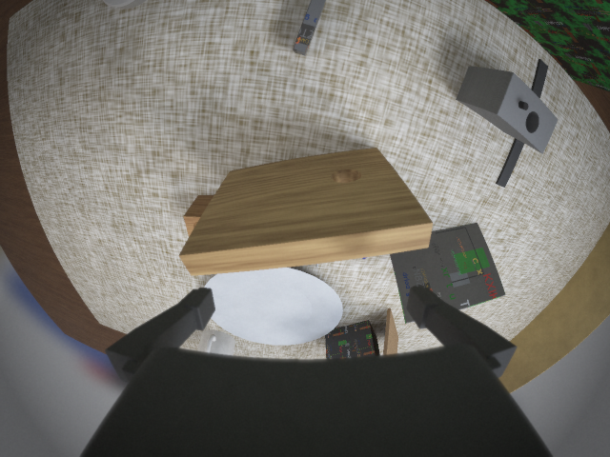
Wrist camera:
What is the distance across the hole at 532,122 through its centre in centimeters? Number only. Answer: 2.3
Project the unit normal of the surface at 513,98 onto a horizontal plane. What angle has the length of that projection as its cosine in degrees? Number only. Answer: 90
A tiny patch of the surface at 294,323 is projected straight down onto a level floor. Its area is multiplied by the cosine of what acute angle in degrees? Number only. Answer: 2
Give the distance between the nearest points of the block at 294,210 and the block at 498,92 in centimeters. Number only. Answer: 11.6
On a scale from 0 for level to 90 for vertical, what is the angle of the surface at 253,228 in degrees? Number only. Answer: 90
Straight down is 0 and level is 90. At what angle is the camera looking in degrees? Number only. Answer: 37
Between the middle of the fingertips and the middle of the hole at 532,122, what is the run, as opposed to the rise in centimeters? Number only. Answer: 24.6
